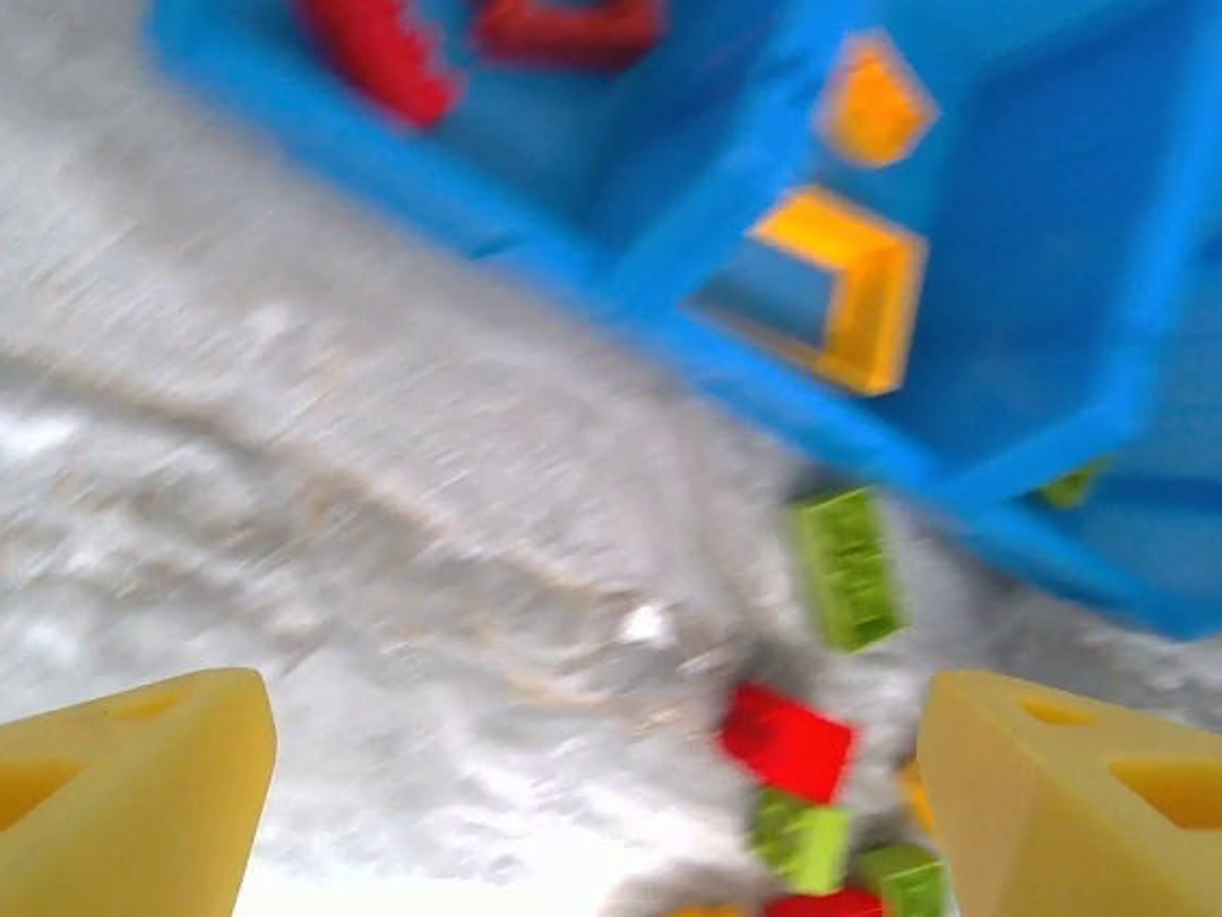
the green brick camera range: 350 mm
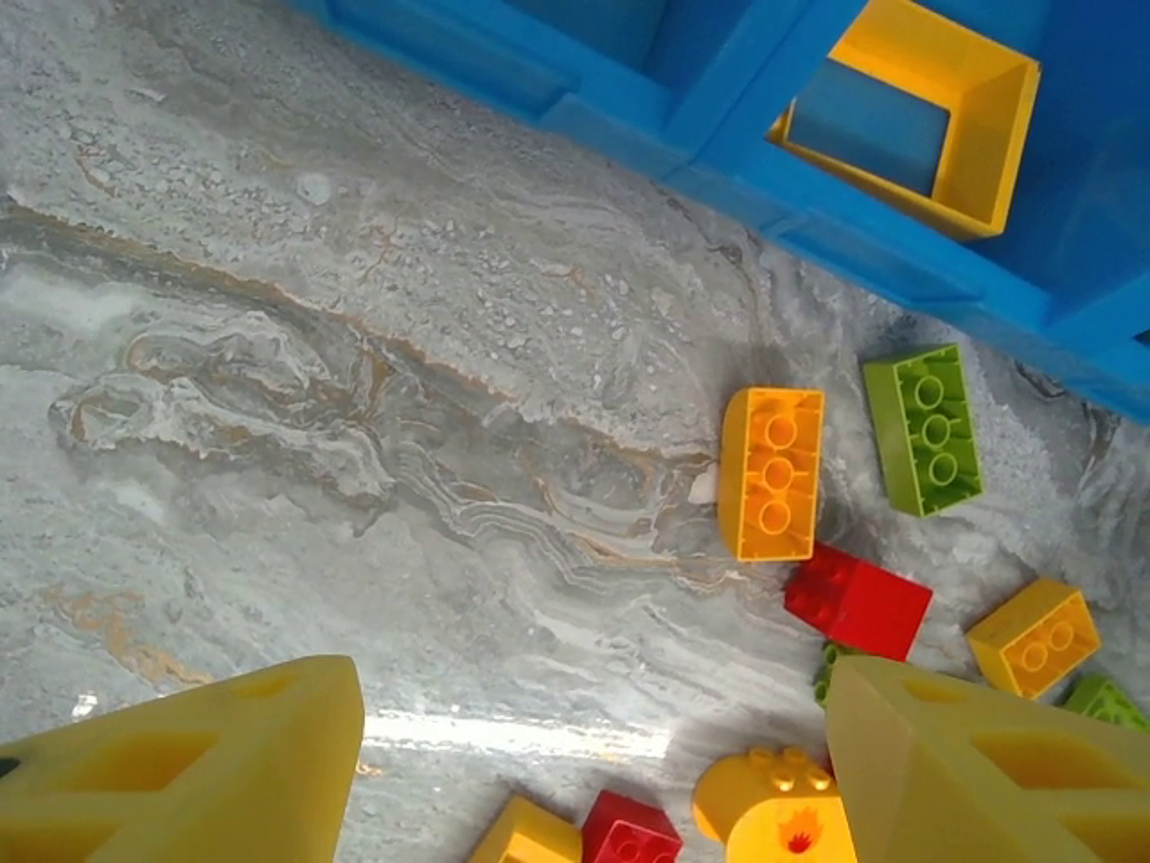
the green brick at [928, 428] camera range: 285 mm
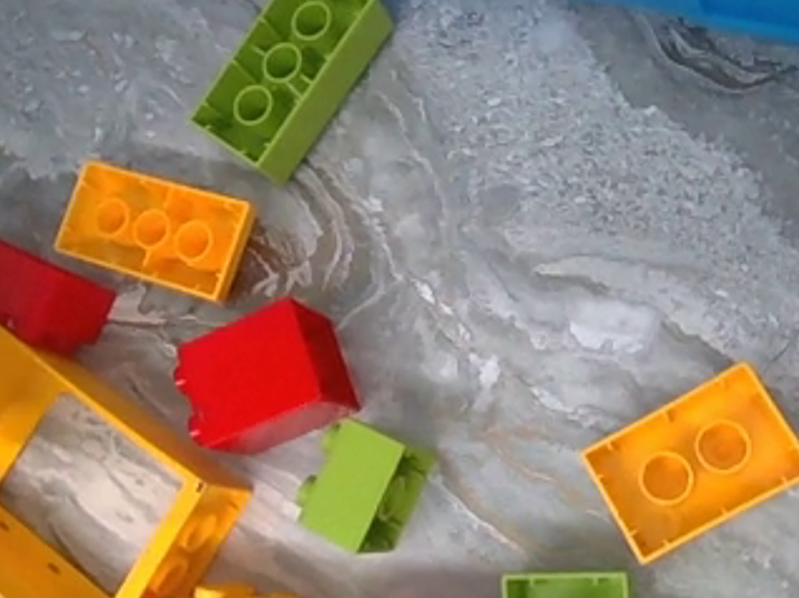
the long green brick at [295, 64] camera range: 313 mm
